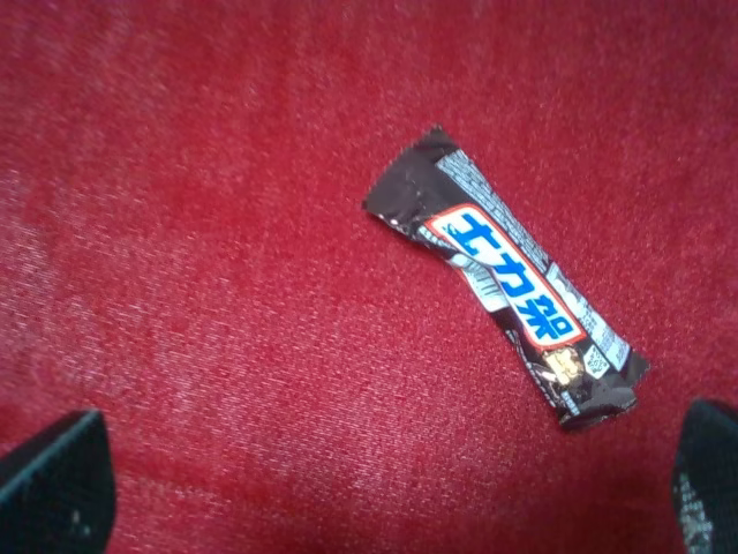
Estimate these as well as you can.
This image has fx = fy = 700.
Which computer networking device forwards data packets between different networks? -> A router
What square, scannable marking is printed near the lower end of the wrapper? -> A QR code
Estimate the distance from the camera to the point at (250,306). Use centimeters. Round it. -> 25 cm
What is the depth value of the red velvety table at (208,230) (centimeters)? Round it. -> 24 cm
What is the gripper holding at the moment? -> The gripper isn't holding anything; its dark fingers are apart at the lower edges of the view.
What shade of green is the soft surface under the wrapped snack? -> The surface isn't green; it is red.
